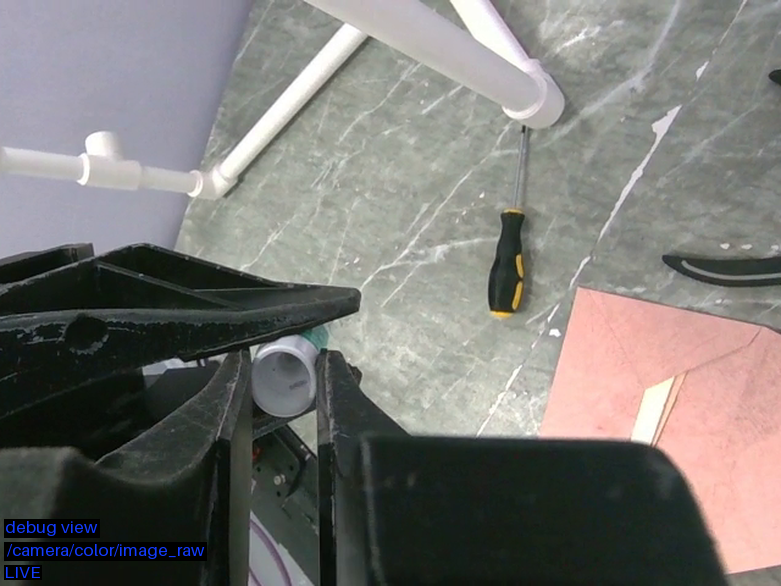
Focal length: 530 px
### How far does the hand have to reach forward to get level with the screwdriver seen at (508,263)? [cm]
20.2 centimetres.

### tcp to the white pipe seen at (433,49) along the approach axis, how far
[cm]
20.7 centimetres.

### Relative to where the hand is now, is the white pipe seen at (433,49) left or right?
Right.

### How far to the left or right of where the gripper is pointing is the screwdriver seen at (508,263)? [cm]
Right: 15.7 centimetres.

